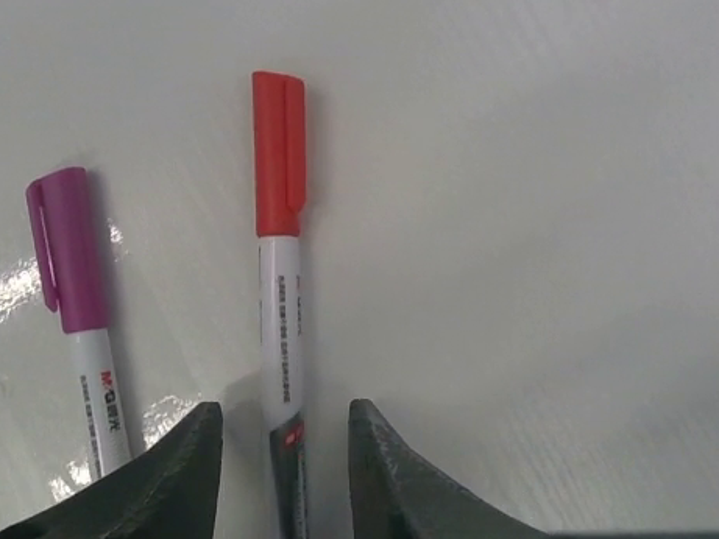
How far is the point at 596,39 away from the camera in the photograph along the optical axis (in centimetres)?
15.9

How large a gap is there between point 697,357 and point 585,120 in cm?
6.5

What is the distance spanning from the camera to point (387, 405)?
0.152 metres

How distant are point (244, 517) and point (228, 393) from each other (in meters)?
0.032

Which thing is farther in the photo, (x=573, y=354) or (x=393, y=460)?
(x=573, y=354)

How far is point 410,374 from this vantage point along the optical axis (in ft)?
0.501

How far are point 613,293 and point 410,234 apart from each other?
0.052 metres

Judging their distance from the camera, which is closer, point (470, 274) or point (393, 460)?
point (393, 460)

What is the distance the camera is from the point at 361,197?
0.511 feet

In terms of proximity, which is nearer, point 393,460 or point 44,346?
point 393,460

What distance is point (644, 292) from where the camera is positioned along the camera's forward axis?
15.5 centimetres

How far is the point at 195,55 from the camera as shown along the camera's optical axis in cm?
15.8

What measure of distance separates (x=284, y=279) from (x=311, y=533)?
2.56 inches

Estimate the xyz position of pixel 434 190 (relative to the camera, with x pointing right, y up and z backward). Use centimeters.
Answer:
(1.9, 2.0, -15.6)

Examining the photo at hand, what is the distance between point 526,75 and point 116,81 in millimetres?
105

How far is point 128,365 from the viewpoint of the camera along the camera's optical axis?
5.99 inches

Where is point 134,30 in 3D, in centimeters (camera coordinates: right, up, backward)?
(-5.9, 6.2, -15.8)

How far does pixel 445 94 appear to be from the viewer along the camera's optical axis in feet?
0.518

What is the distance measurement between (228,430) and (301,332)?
0.031m

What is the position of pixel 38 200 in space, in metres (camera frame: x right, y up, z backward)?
(-0.079, 0.017, -0.145)

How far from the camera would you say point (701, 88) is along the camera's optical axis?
0.159 meters
